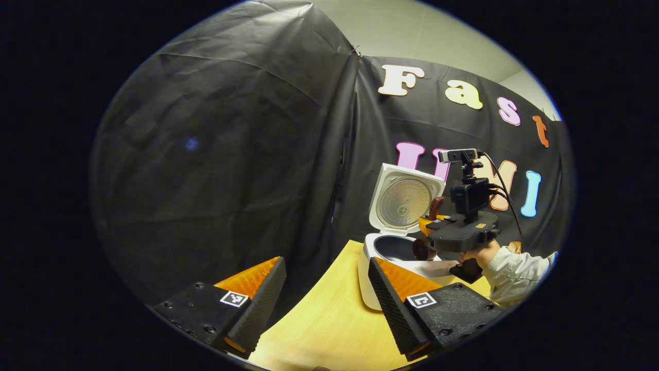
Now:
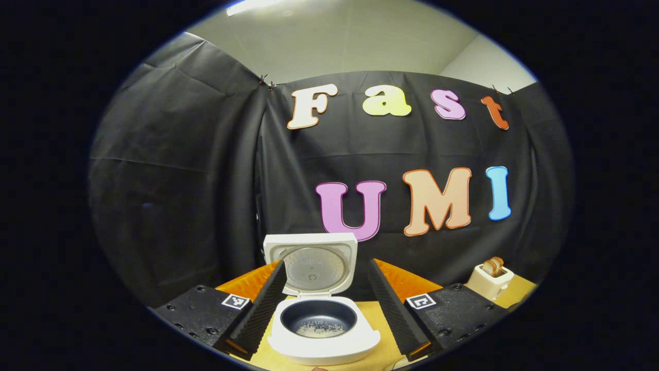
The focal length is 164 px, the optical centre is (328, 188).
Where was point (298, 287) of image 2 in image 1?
[386, 219]
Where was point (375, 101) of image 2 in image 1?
[455, 91]
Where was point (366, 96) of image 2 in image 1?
[448, 85]
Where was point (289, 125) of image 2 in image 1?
[380, 90]
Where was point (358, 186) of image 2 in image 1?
[434, 151]
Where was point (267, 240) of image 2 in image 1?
[387, 166]
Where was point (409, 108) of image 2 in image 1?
[480, 104]
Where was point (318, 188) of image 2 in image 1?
[399, 145]
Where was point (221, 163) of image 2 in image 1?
[330, 104]
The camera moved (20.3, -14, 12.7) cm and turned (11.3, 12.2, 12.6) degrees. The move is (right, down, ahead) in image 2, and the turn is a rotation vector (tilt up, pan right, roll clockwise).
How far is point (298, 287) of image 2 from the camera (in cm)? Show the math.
Match in image 1: (386, 219)
Lens distortion: too large to triangulate
Depth by eye ≈ 39.9 cm
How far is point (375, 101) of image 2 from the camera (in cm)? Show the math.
Match in image 1: (455, 91)
Lens distortion: too large to triangulate
Depth by eye ≈ 65.7 cm
